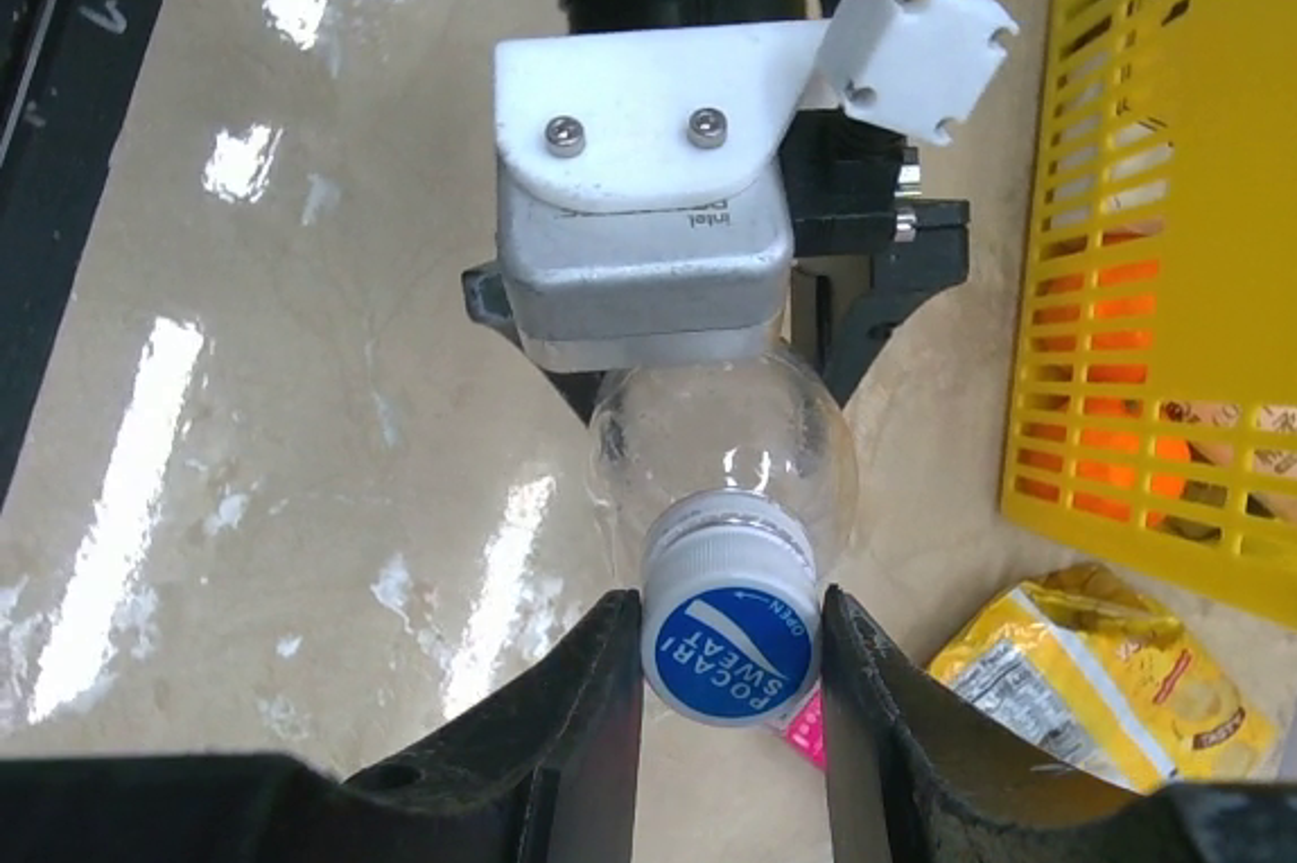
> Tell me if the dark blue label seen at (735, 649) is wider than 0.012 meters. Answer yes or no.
Yes.
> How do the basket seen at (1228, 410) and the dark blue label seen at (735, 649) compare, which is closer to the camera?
The dark blue label.
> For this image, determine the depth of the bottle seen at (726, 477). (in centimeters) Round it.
16 centimeters.
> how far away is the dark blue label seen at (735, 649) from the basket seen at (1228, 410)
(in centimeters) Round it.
28 centimeters.
